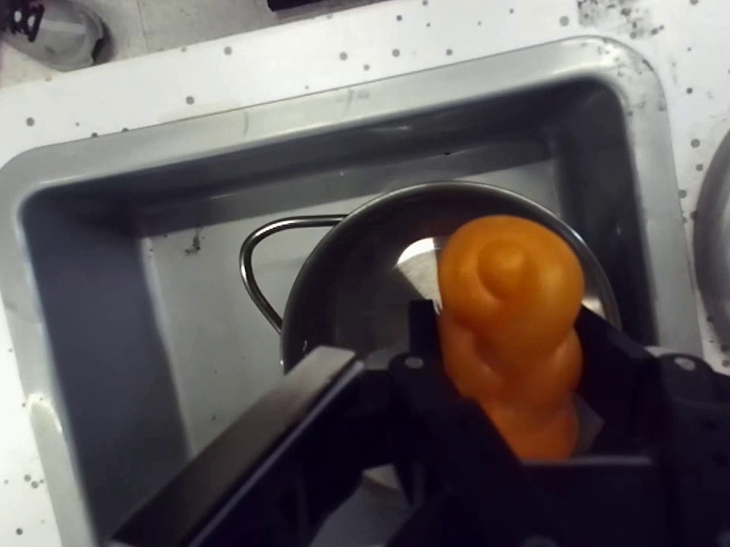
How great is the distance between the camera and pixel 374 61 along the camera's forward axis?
0.204 meters

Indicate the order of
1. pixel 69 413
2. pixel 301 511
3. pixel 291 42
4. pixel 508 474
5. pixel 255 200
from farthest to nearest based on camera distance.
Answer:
pixel 255 200
pixel 69 413
pixel 291 42
pixel 301 511
pixel 508 474

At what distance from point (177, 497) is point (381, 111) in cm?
15.2

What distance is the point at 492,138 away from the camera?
0.239 meters

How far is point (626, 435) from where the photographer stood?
123mm

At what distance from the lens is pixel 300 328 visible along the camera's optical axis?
8.99 inches

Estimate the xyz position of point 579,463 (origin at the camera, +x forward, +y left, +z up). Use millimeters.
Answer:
(94, -37, -33)

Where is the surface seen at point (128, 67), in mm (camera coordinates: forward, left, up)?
(218, 88, 78)

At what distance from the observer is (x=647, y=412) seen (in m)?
0.104

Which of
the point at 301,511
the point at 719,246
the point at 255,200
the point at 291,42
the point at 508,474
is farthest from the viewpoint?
the point at 255,200

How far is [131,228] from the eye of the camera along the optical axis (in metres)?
0.284

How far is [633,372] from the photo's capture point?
122 mm

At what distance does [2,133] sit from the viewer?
0.231m

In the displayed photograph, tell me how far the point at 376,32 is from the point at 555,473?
0.168 metres

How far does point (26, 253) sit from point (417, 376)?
0.188m

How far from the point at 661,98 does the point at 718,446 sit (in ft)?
0.465

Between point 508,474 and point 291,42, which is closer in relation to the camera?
point 508,474

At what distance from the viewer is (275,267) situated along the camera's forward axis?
270mm

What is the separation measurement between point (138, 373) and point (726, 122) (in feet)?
0.890

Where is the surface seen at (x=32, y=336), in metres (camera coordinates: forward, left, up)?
(0.237, 0.134, -0.026)

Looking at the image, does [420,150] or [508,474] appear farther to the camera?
[420,150]

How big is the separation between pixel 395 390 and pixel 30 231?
190 millimetres

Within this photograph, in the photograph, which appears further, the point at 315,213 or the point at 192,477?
the point at 315,213
